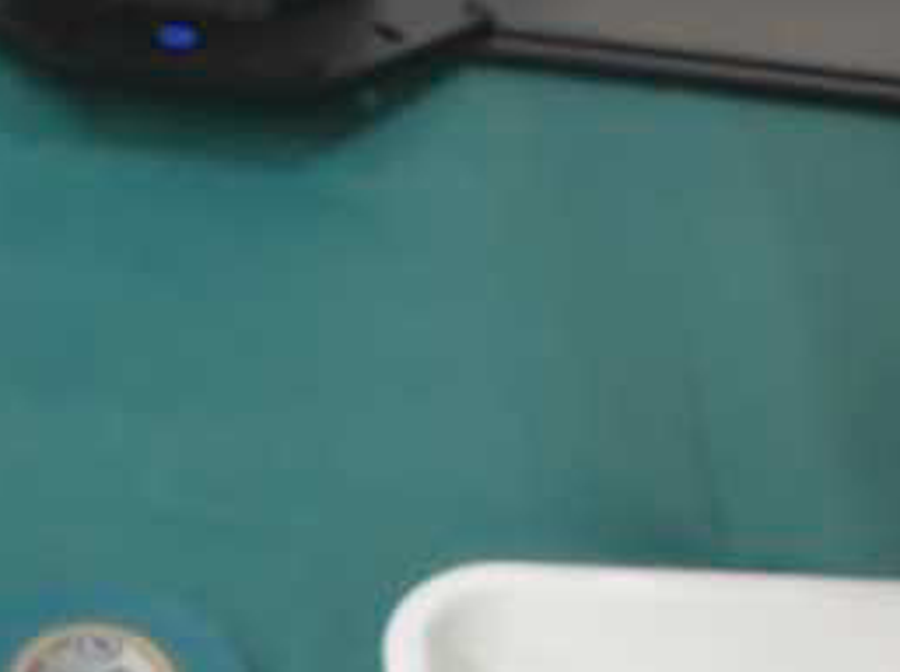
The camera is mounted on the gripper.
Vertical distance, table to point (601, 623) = 3.5 centimeters
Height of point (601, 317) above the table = 0.0 centimeters
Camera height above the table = 38.5 centimeters
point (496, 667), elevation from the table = 2.4 centimeters
